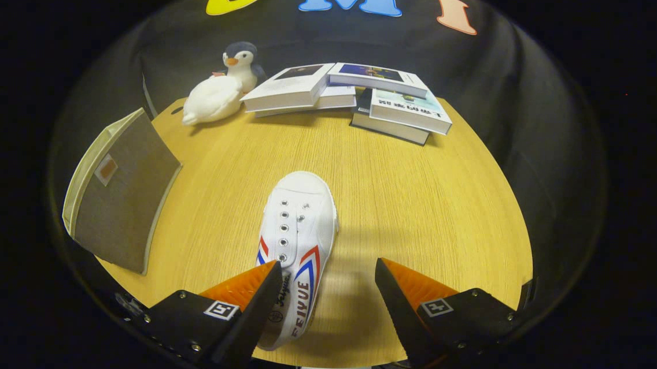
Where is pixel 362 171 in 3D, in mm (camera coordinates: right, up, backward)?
(56, 24, -305)

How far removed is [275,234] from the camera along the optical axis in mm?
186

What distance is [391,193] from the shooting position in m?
0.279

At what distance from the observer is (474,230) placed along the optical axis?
0.233 meters

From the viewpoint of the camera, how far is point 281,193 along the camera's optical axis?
22.0 cm

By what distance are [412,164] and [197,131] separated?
505mm

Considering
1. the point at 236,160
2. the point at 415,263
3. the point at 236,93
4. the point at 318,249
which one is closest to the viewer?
the point at 318,249

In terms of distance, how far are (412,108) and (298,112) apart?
250 millimetres

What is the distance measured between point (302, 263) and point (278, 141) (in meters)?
0.270

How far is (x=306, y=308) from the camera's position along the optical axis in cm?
13.9

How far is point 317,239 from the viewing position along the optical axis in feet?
0.615

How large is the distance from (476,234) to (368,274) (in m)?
0.197

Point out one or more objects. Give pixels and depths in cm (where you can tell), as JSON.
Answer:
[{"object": "storage box", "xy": [121, 192]}, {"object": "white shoe", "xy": [299, 228], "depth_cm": 19.1}]

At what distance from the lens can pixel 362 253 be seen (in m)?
0.222

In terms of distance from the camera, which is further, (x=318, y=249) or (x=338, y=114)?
(x=338, y=114)

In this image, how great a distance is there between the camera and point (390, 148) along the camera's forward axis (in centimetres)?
34.2

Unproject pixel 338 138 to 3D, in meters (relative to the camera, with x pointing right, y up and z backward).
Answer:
(0.018, 0.102, -0.356)

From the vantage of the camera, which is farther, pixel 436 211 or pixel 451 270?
pixel 436 211
